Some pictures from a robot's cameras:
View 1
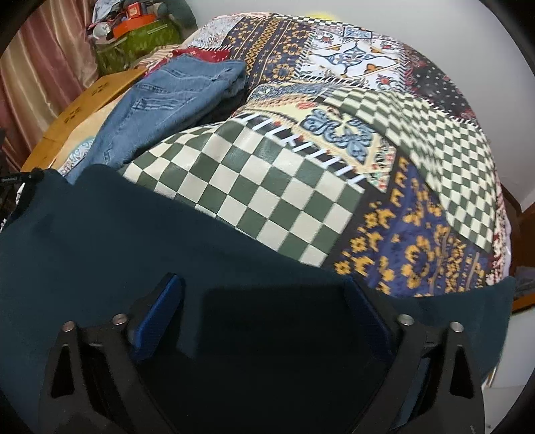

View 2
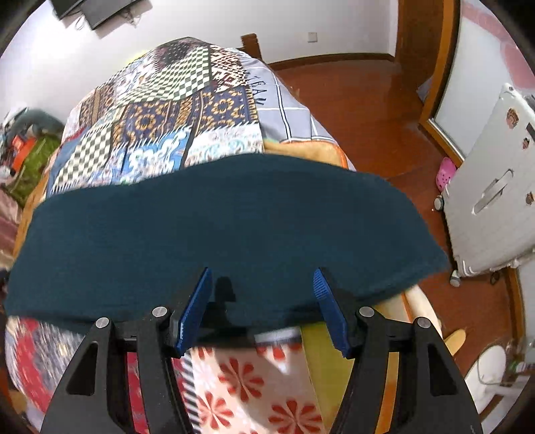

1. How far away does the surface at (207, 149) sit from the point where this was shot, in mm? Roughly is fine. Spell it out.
Two hundred fifty millimetres.
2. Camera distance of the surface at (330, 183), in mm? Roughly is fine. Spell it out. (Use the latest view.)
One hundred sixty-eight millimetres.
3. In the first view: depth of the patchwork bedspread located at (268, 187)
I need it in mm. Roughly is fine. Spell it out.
One hundred twenty-three millimetres.
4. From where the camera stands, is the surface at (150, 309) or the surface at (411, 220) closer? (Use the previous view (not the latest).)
The surface at (150, 309).
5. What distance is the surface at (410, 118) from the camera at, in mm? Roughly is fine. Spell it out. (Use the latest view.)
Eight hundred sixty-seven millimetres.
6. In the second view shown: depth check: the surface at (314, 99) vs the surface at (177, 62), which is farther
The surface at (314, 99).
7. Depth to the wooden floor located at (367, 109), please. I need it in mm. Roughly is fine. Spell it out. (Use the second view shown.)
Nine hundred forty-two millimetres.
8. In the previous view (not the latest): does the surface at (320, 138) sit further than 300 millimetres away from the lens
No.
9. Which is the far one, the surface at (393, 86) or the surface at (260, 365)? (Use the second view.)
The surface at (393, 86).
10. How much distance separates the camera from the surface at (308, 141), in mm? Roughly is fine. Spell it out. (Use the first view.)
One hundred twenty-four millimetres.
